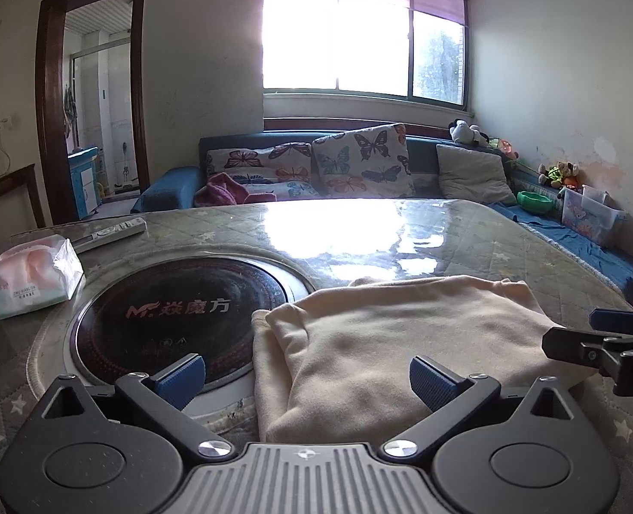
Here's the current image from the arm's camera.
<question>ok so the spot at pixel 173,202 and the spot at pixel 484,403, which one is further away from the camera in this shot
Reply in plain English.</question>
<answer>It's the spot at pixel 173,202.</answer>
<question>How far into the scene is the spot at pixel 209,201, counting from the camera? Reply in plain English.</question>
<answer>About 147 centimetres from the camera.</answer>
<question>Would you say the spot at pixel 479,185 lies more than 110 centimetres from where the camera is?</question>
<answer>yep</answer>
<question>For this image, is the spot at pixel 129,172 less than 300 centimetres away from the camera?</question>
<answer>nope</answer>
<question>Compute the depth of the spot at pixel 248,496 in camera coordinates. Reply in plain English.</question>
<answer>About 4 centimetres.</answer>
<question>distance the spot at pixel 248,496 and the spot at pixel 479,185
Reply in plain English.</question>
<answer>About 234 centimetres, straight-line.</answer>
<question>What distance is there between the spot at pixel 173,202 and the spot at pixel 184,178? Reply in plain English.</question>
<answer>I get 31 centimetres.</answer>
